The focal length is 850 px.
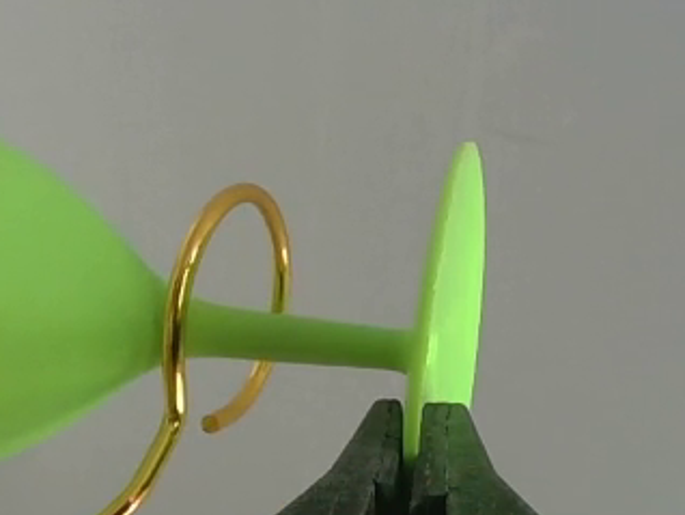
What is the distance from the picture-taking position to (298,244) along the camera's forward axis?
38.8 cm

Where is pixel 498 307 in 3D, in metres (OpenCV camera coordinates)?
(0.068, 0.021, 0.360)

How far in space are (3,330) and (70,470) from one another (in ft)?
1.143

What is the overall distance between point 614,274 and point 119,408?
0.854ft

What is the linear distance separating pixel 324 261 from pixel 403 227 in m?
0.042

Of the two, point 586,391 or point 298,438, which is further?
point 298,438

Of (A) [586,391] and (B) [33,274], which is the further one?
(A) [586,391]

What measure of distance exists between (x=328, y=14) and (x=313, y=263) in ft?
0.352

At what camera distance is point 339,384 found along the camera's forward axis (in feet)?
1.306

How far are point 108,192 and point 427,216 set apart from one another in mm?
156

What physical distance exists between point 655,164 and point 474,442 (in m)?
0.238

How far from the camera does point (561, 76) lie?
329 mm

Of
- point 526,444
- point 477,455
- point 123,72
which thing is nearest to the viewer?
point 477,455

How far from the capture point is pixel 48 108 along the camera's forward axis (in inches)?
16.50

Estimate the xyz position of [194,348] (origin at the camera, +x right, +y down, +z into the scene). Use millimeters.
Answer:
(-27, 17, 160)

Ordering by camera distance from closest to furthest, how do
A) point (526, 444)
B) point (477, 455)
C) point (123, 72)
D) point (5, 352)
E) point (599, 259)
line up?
point (477, 455) < point (5, 352) < point (599, 259) < point (526, 444) < point (123, 72)

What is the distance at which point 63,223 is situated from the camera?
165 millimetres

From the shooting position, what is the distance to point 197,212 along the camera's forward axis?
40.3 cm

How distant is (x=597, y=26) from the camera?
0.319 meters

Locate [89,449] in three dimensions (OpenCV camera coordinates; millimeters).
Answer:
(-132, 102, 463)

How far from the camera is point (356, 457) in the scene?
0.112 meters

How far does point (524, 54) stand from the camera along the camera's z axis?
0.332 m

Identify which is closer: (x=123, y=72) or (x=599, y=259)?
(x=599, y=259)
